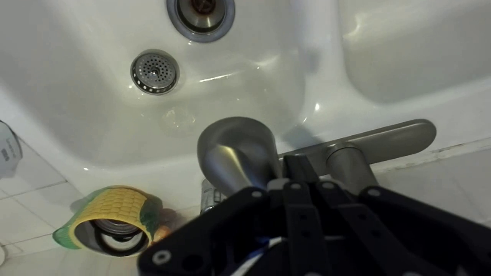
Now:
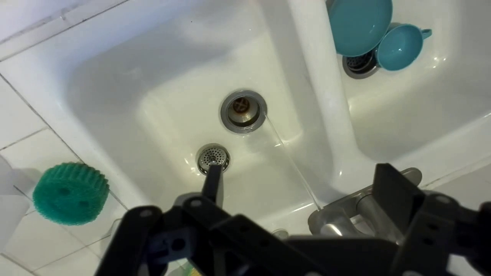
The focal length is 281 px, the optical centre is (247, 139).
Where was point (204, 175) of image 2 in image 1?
[142, 92]
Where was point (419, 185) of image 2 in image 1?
[428, 148]
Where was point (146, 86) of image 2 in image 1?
out of view
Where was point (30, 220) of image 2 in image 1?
out of view
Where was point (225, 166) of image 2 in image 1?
[172, 84]
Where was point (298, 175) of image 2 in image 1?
[260, 108]
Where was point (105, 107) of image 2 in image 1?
out of view
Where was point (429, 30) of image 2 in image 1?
out of view
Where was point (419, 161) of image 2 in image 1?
[435, 112]
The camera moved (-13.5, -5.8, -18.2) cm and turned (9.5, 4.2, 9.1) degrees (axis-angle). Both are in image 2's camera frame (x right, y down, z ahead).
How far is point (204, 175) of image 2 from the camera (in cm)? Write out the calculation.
In image 1: (142, 92)
Lens distortion: small
With the camera's turn undone = (142, 92) rotated by (-9.5, -4.2, -9.1) degrees = (116, 157)
Disparity in x = 116 - 204 = -88 px
Pixels from centre = 116 - 247 = -131 px
Depth = (focal length * move right - pixels from centre * move ahead) / disparity = (281 * (-13.5) - (-131) * (-18.2)) / (-88) = (-3793.5 - 2384.2) / (-88) = -6177.7 / (-88) = 70.2 cm
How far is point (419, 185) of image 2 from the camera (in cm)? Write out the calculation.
In image 1: (428, 148)
Lens distortion: small
With the camera's turn undone = (428, 148) rotated by (-9.5, -4.2, -9.1) degrees = (405, 167)
Disparity in y = 167 - 185 = -18 px
Pixels from centre = 167 - 139 = 28 px
Depth = (focal length * move down - pixels from centre * move ahead) / disparity = (281 * (-5.8) - 28 * (-18.2)) / (-18) = (-1629.8 - (-509.6)) / (-18) = -1120.2 / (-18) = 62.2 cm
